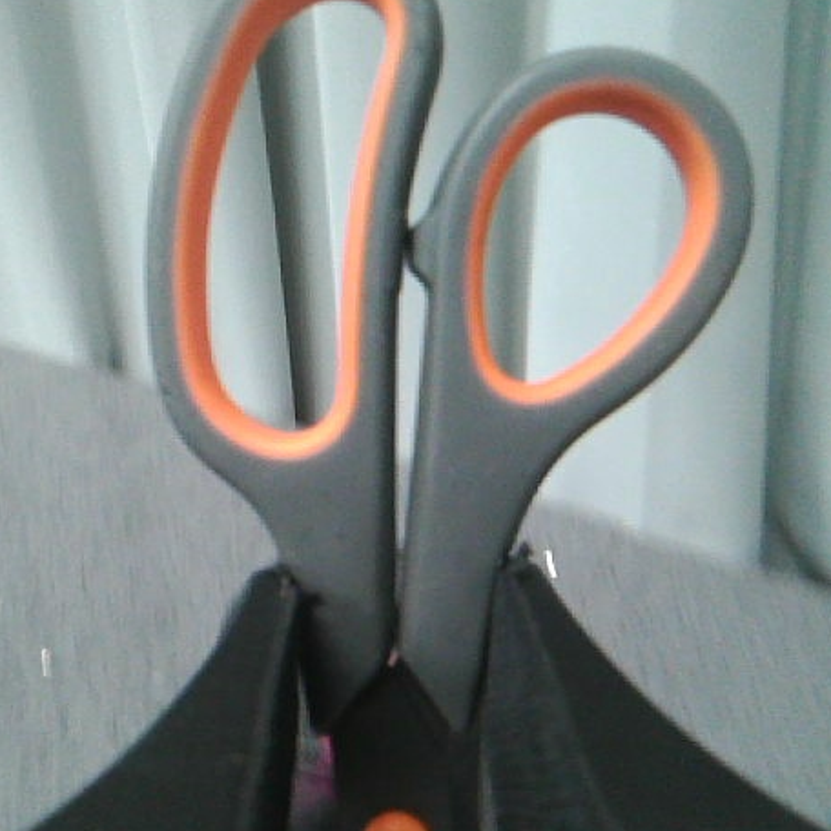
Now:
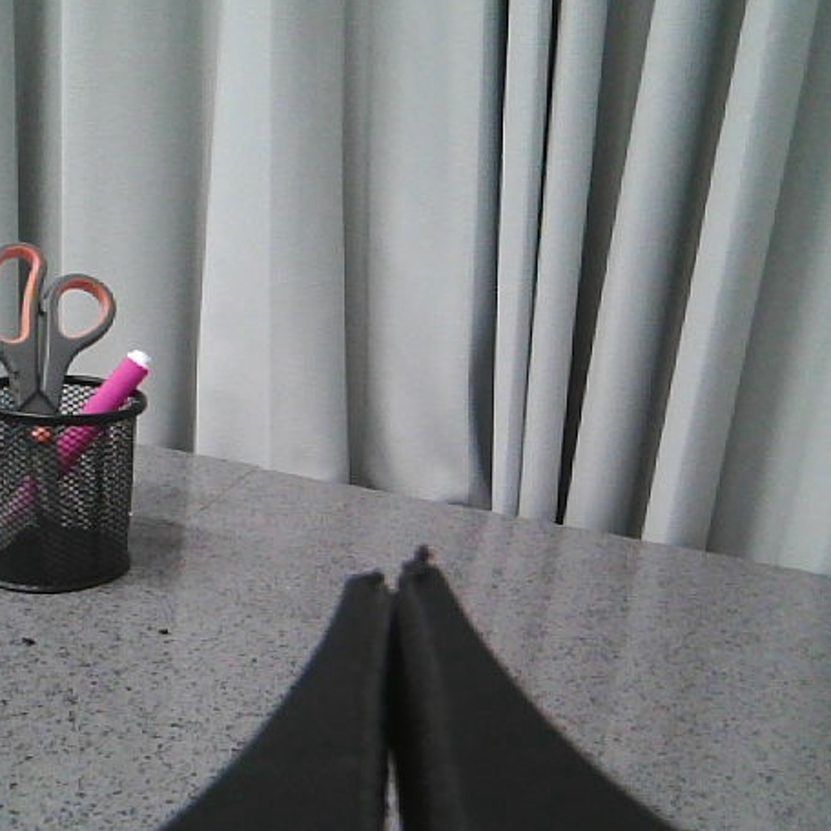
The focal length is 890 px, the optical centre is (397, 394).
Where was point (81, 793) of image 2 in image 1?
out of view
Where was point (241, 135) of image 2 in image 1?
[609, 28]
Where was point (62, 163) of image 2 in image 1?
[325, 95]
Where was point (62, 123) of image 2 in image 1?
[321, 31]
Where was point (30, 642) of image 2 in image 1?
out of view
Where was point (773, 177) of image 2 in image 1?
out of view
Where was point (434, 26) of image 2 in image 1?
out of view
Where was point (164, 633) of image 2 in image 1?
out of view
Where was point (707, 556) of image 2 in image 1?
out of view
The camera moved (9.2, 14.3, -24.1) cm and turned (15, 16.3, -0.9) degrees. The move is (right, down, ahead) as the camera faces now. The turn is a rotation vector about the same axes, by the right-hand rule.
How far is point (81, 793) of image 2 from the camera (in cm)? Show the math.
Same point in image 1: out of view, so can't triangulate
Depth: about 32.2 cm
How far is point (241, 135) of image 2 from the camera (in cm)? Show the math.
Same point in image 1: (609, 28)
Lens distortion: small
With the camera's turn undone = (609, 28) rotated by (-15, -16.3, 0.9) degrees = (349, 287)
Parallax in y = 287 - 135 = 152 px
Pixels from centre = 287 - 394 = -107 px
Depth = (focal length * move down - pixels from centre * move ahead) / parallax = (890 * 14.3 - (-107) * (-24.1)) / 152 = (12727 - 2578.7) / 152 = 10148.3 / 152 = 66.8 cm
